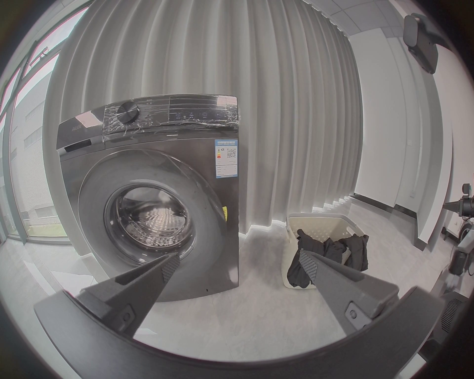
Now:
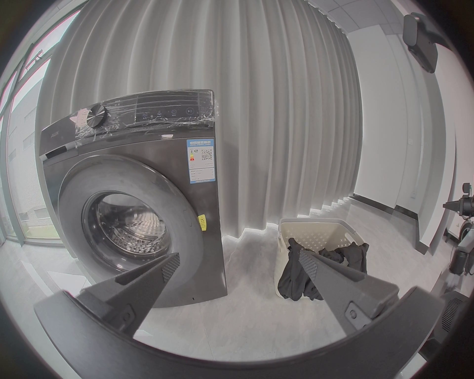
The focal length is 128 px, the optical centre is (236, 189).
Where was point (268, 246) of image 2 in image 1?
[274, 241]
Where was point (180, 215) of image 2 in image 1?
[207, 206]
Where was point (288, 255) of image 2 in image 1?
[298, 244]
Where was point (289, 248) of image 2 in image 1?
[298, 238]
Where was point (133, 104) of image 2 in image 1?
[165, 104]
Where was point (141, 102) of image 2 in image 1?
[173, 103]
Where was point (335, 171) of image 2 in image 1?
[336, 171]
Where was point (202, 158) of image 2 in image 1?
[227, 156]
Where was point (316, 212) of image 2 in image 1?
[318, 210]
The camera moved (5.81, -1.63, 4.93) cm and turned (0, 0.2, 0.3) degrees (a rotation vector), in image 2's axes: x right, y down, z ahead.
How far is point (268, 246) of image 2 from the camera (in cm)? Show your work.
In image 1: (274, 241)
Lens distortion: small
With the camera's turn undone = (274, 241) rotated by (0, -0.2, -0.3) degrees = (274, 241)
Parallax in x = 274 - 268 = 6 px, too small to triangulate
Estimated depth ≈ 89.4 cm
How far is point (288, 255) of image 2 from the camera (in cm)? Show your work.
In image 1: (298, 244)
Lens distortion: too large to triangulate
Estimated depth ≈ 39.2 cm
